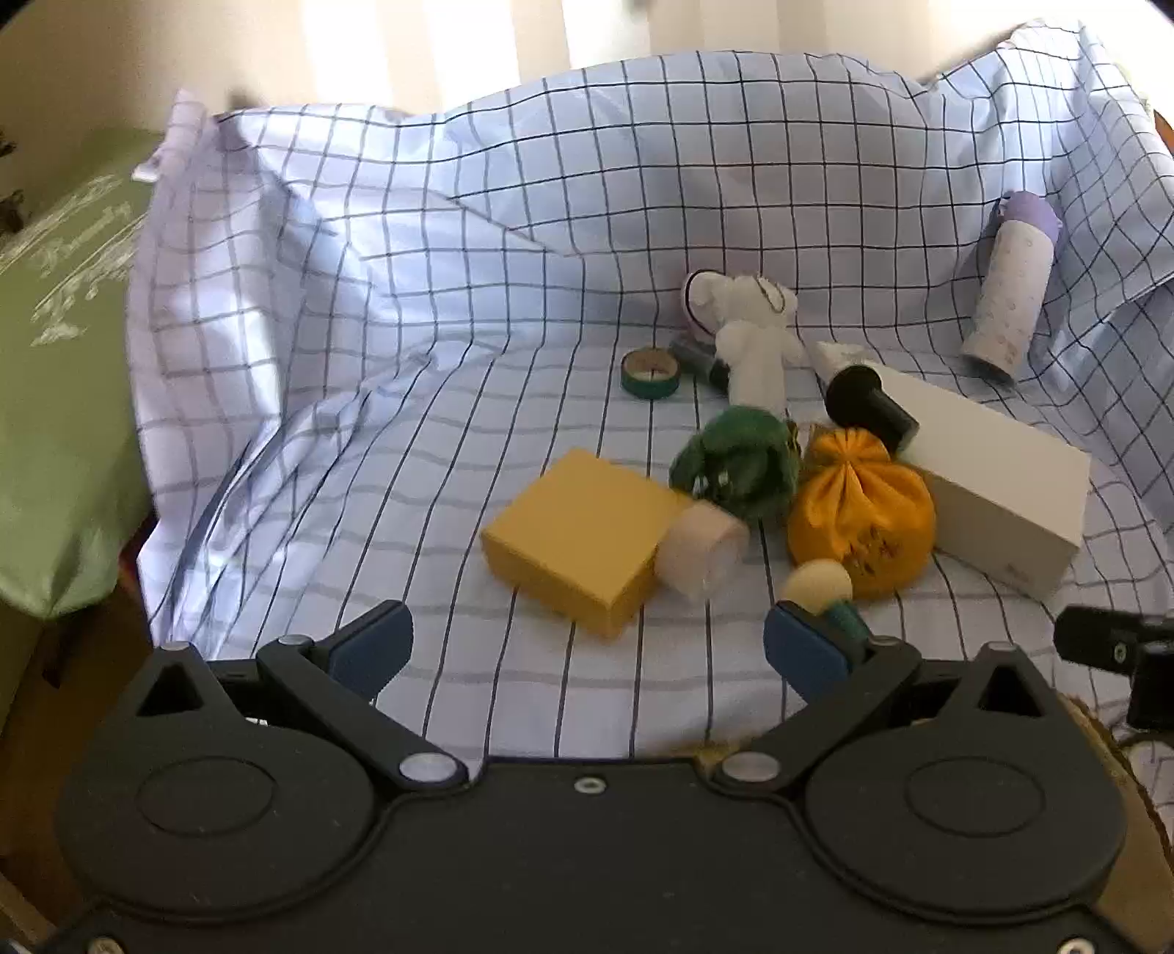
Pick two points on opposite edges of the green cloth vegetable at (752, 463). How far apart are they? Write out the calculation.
Physical size ≈ 5.9 cm
Opposite edges: (694, 436), (796, 483)
Apparent size = √((796 - 694)² + (483 - 436)²) = 112 px
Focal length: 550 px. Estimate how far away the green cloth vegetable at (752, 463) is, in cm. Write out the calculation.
Distance = focal length · physical size / apparent size = 550 · 5.9 / 112 = 29.0 cm
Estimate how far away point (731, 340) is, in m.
0.37
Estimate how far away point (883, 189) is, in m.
0.39
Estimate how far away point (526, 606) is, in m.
0.28
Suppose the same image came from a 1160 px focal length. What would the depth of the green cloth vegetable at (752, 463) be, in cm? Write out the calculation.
Distance = focal length · physical size / apparent size = 1160 · 5.9 / 112 = 61.1 cm
